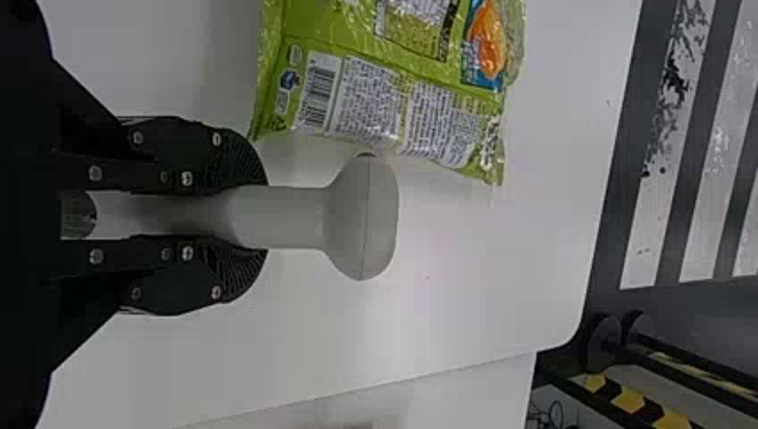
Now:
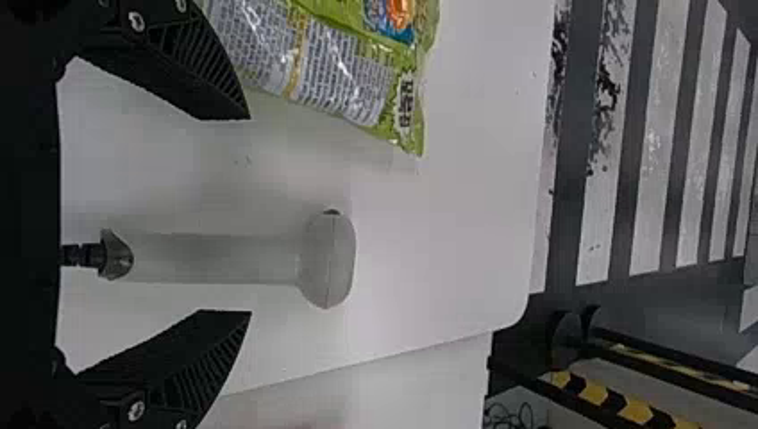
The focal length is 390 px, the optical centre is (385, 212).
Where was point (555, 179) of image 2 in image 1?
[609, 180]
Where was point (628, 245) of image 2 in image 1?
[680, 251]
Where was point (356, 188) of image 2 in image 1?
[435, 218]
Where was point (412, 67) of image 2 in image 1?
[499, 110]
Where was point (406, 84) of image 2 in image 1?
[494, 126]
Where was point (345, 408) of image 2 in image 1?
[406, 409]
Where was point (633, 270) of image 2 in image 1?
[684, 277]
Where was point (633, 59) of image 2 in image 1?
[707, 54]
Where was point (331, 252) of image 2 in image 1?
moved
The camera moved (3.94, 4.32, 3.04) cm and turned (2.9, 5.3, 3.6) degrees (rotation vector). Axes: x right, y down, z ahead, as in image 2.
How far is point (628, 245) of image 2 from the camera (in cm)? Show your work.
Same point in image 1: (680, 251)
Lens distortion: small
Corrected for the turn = (680, 251) rotated by (-2.9, -5.3, -3.6) degrees = (630, 251)
Shift in y = 251 - 245 = 6 px, too small to triangulate
Estimated depth ≈ 256.0 cm
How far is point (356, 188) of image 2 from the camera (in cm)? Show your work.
Same point in image 1: (435, 218)
Lens distortion: small
Corrected for the turn = (435, 218) rotated by (-2.9, -5.3, -3.6) degrees = (400, 236)
Shift in y = 236 - 188 = 48 px
Pixels from centre = 236 - 212 = 24 px
Depth = (focal length · move down - pixels from centre · move ahead) / shift = (390 · 4.32 - 24 · 3.04) / 48 = (1684.8 - 72.96) / 48 = 1611.84 / 48 = 33.6 cm
